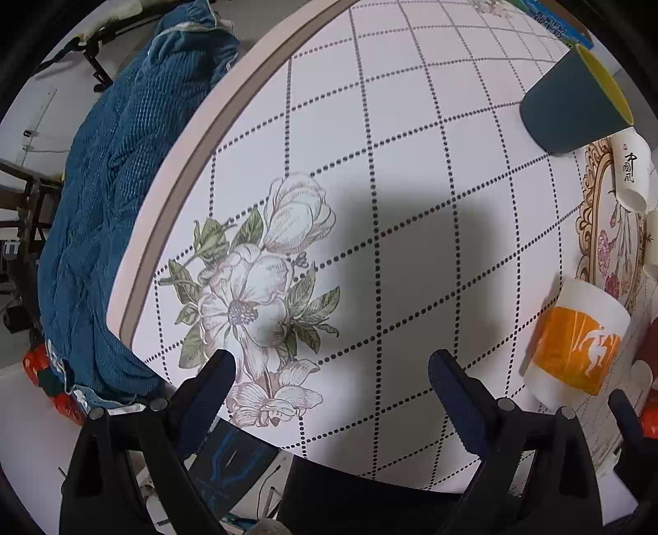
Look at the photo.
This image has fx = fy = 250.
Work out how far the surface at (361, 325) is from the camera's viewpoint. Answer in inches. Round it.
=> 6 in
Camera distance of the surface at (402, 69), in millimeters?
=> 147 mm
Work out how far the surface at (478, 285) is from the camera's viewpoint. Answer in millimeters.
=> 157 mm
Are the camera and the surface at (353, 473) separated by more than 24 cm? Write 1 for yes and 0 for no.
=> 0
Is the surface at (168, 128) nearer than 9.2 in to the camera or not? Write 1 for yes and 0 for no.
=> 0
